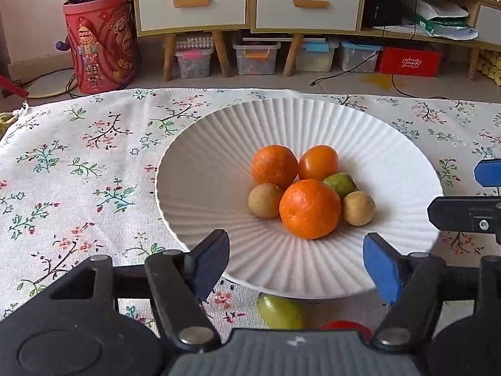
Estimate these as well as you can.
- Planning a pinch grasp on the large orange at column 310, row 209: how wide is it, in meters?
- 0.041 meters
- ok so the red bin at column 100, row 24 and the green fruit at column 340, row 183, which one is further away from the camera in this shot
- the red bin
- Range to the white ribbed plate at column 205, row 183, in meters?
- 0.248 meters
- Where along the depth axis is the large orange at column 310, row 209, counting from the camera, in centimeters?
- 21.9 centimeters
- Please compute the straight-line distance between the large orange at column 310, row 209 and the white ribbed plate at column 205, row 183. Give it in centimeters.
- 8.5 centimeters
